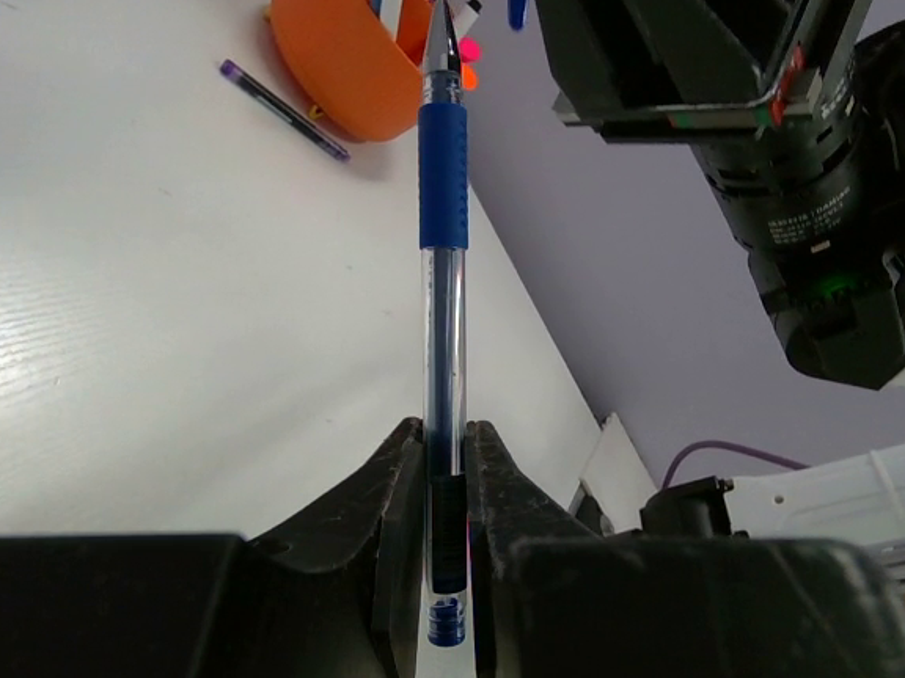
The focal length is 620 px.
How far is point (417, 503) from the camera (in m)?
0.12
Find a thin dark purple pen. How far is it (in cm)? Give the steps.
Location: (283, 110)
Edges: (221, 63), (347, 160)
Span in pixels = sqrt((347 - 221)^2 + (160 - 63)^2) = 159 px
Actual span: about 11.4 cm
Distance = focal length * actual span / span in pixels = 620 * 11.4 / 159 = 44.5 cm
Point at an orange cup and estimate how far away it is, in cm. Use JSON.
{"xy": [341, 65], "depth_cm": 44.0}
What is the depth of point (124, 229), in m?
0.30
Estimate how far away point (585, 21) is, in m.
0.15
